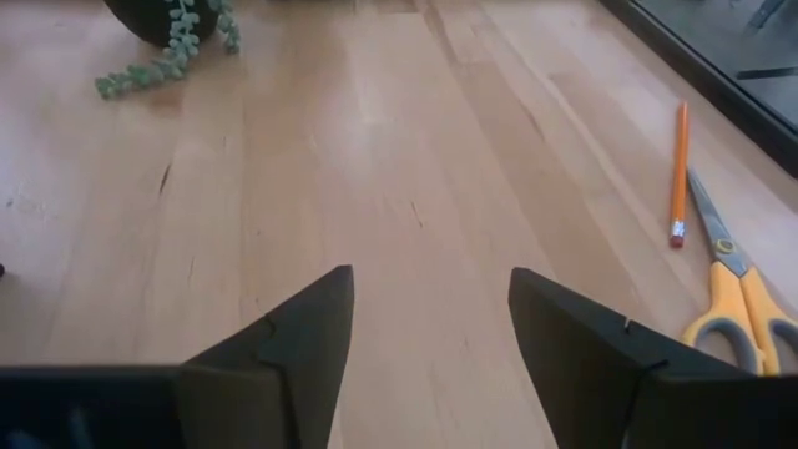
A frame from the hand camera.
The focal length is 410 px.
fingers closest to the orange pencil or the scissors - the scissors
